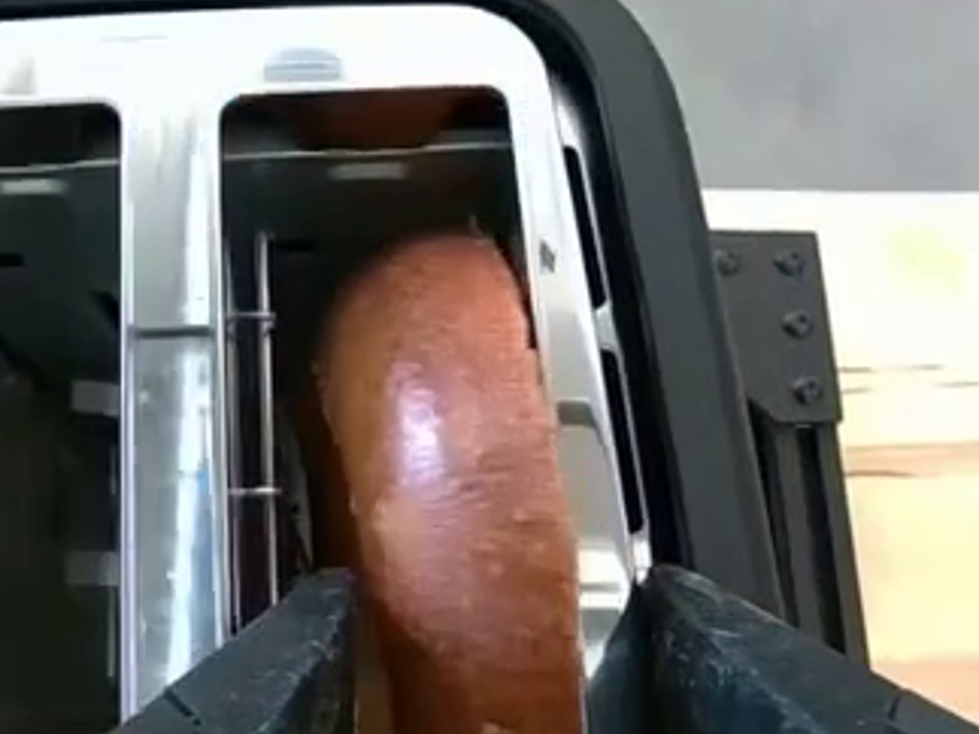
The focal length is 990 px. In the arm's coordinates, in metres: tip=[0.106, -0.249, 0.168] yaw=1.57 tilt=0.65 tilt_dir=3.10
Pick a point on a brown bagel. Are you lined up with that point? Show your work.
Brown bagel: at (450, 626)
Going straight down, the gripper lands at: (525, 624)
Gap right in the picture ≈ -0.009 m
Gap up in the picture ≈ -0.001 m
Picture right, in the arm's axes = (cos(yaw), sin(yaw)) = (cos(1.57), sin(1.57)) = (0.001, 1.000)
Picture up, in the arm's axes = (-sin(yaw), cos(yaw)) = (-1.000, 0.001)
Move = gap right · picture right + gap up · picture up = -0.009 · (0.001, 1.000) + (-0.001) · (-1.000, 0.001) = (0.001, -0.009) m
Goal = tip + move = (0.106, -0.249) + (0.001, -0.009) = (0.107, -0.258) m
Length of the move = √(0.001² + (-0.009)²) = 0.009 m
Lined up (within 0.02 m)? 0.009 < 0.02, so yes
